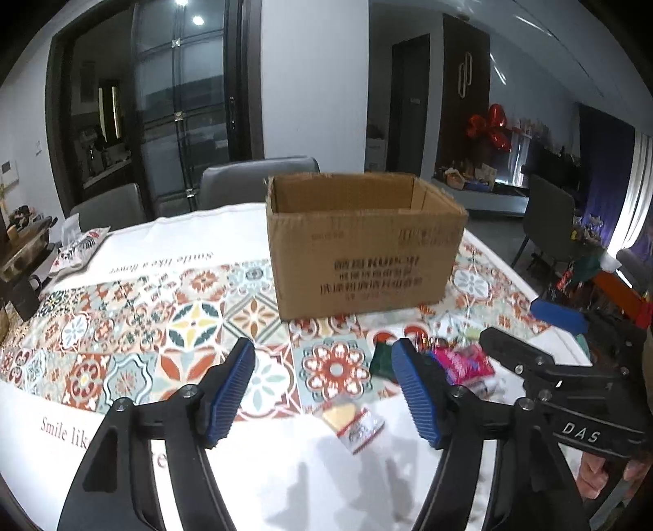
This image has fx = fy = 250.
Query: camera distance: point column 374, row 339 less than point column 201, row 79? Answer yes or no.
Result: Yes
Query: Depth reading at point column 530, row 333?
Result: About 290mm
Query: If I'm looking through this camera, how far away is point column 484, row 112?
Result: About 1826mm
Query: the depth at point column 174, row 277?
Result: About 400mm
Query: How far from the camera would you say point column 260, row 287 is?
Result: About 380mm
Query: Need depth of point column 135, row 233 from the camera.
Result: About 556mm
